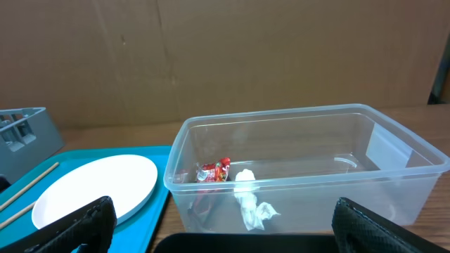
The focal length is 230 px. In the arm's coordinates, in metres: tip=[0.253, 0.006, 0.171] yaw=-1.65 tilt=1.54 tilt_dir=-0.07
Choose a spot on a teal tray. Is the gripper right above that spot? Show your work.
Teal tray: pixel (133, 232)
Where the gripper would land: below the picture
Error right in the picture ≈ -0.143 m
Error up in the picture ≈ 0.144 m
Picture right, in the arm's axes = (cos(yaw), sin(yaw)) = (cos(-1.65), sin(-1.65)) = (-0.079, -0.997)
Picture up, in the arm's axes = (-sin(yaw), cos(yaw)) = (0.997, -0.079)
Move = error right × picture right + error up × picture up = -0.143 × (-0.079, -0.997) + 0.144 × (0.997, -0.079) = (0.155, 0.131) m
Goal = tip + move = (0.253, 0.006) + (0.155, 0.131) = (0.408, 0.137) m
Length of the move = √(0.155² + 0.131²) = 0.203 m
Lined up (within 0.02 m)? 0.203 ≥ 0.02, so no
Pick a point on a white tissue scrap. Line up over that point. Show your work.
White tissue scrap: pixel (255, 213)
Where the gripper would land: below the picture
Error right in the picture ≈ 0.025 m
Error up in the picture ≈ 0.133 m
Picture right, in the arm's axes = (cos(yaw), sin(yaw)) = (cos(-1.65), sin(-1.65)) = (-0.079, -0.997)
Picture up, in the arm's axes = (-sin(yaw), cos(yaw)) = (0.997, -0.079)
Move = error right × picture right + error up × picture up = 0.025 × (-0.079, -0.997) + 0.133 × (0.997, -0.079) = (0.131, -0.035) m
Goal = tip + move = (0.253, 0.006) + (0.131, -0.035) = (0.384, -0.029) m
Length of the move = √(0.131² + (-0.035)²) = 0.136 m
Already lined up (within 0.02 m)? 0.136 ≥ 0.02, so no
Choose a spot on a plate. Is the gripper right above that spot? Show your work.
Plate: pixel (119, 176)
Where the gripper would land: below the picture
Error right in the picture ≈ -0.214 m
Error up in the picture ≈ 0.266 m
Picture right, in the arm's axes = (cos(yaw), sin(yaw)) = (cos(-1.65), sin(-1.65)) = (-0.079, -0.997)
Picture up, in the arm's axes = (-sin(yaw), cos(yaw)) = (0.997, -0.079)
Move = error right × picture right + error up × picture up = -0.214 × (-0.079, -0.997) + 0.266 × (0.997, -0.079) = (0.282, 0.192) m
Goal = tip + move = (0.253, 0.006) + (0.282, 0.192) = (0.535, 0.198) m
Length of the move = √(0.282² + 0.192²) = 0.341 m
Lined up (within 0.02 m)? 0.341 ≥ 0.02, so no
